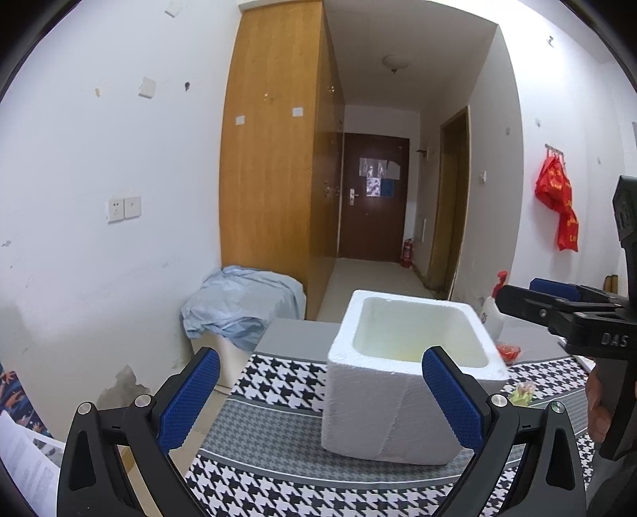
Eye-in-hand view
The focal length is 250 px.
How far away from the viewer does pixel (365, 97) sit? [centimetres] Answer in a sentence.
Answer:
Pixel (365, 97) has a depth from the camera of 285.0 centimetres.
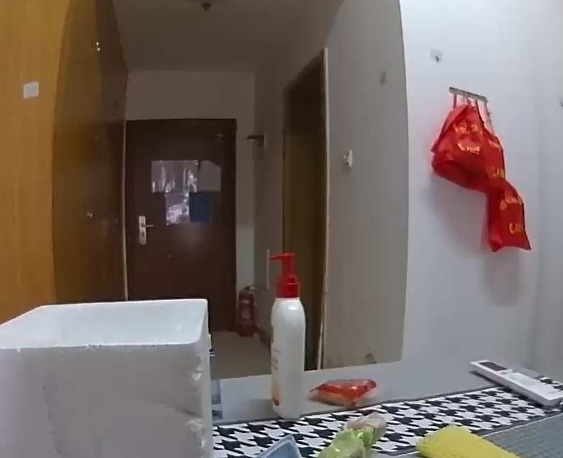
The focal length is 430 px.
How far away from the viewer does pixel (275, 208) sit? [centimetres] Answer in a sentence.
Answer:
Pixel (275, 208) has a depth from the camera of 330.1 centimetres.
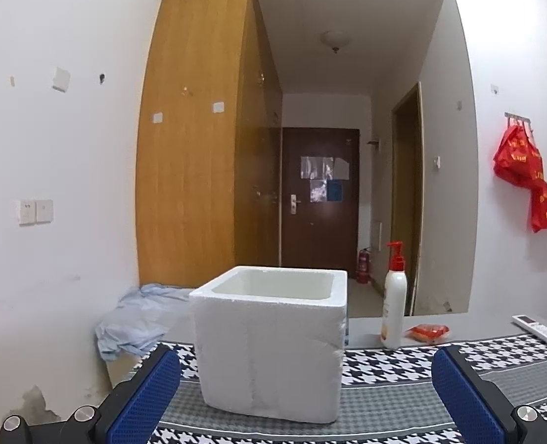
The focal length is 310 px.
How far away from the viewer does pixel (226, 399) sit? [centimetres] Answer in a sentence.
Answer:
Pixel (226, 399) has a depth from the camera of 33.2 centimetres.
